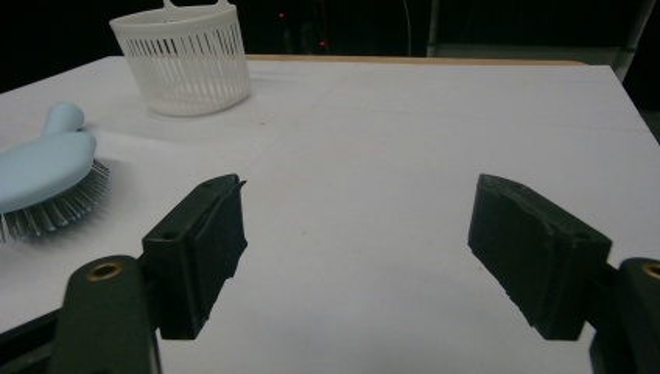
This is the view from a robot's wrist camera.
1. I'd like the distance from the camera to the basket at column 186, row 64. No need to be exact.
325 millimeters
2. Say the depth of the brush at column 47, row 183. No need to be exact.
193 millimeters
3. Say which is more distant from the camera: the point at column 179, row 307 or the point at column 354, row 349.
the point at column 354, row 349
